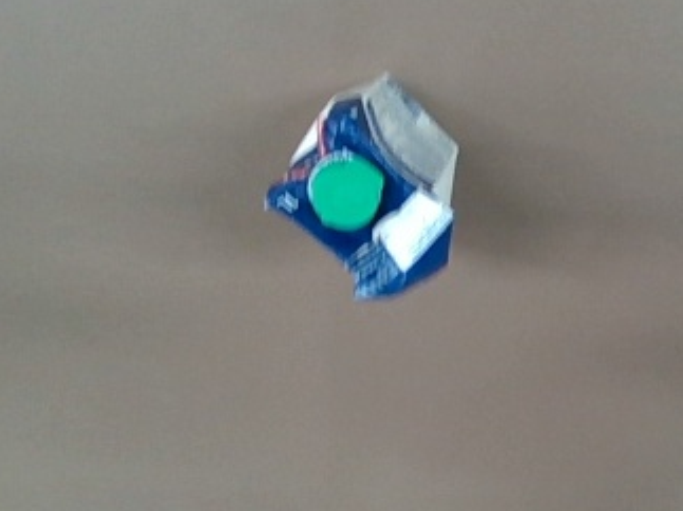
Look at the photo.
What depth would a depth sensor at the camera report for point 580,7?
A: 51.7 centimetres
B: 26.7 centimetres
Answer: A
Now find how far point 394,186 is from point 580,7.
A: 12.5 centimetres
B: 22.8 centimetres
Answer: B
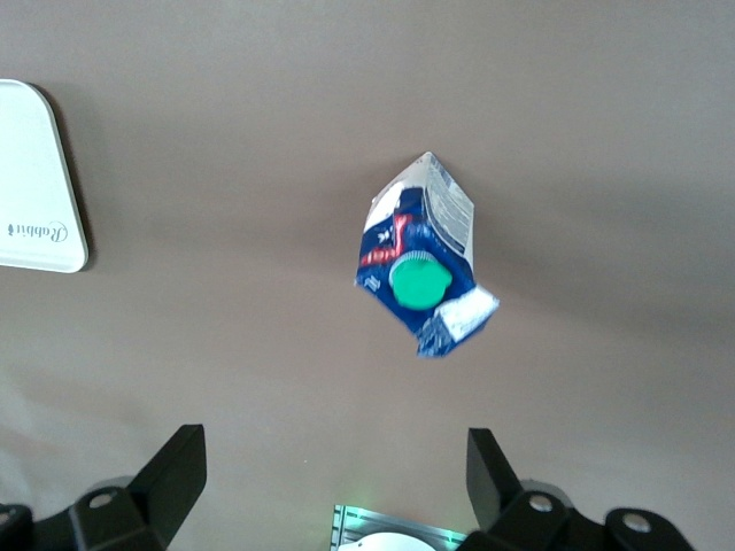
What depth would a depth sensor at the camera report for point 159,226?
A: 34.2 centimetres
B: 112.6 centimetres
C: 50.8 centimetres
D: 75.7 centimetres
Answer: C
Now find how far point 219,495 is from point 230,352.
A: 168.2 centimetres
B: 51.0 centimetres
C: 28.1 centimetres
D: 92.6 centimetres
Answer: C
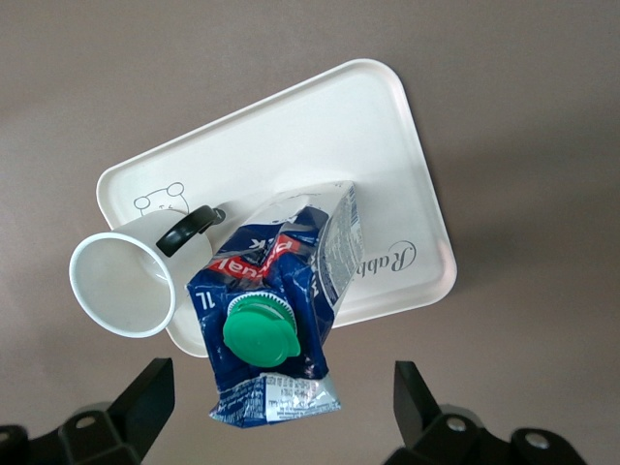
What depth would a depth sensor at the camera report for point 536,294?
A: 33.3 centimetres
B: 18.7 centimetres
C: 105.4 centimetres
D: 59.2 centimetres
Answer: A
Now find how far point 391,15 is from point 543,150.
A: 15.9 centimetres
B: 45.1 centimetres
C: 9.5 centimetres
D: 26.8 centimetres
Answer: A
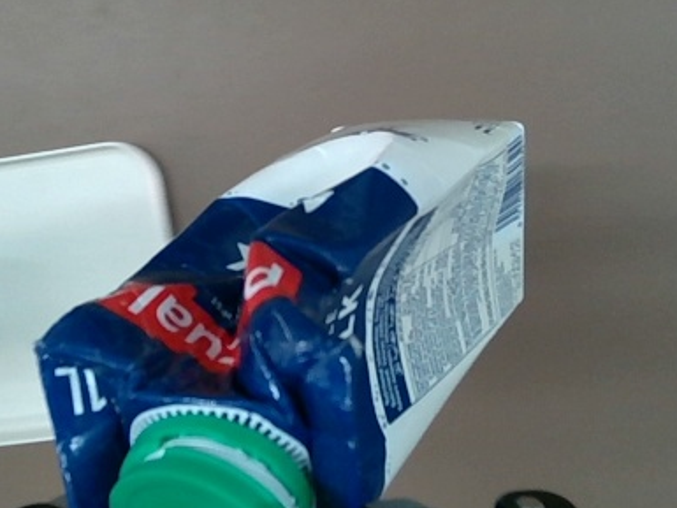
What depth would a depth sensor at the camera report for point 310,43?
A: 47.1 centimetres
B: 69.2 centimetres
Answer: A
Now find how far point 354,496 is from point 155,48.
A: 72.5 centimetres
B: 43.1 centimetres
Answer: B
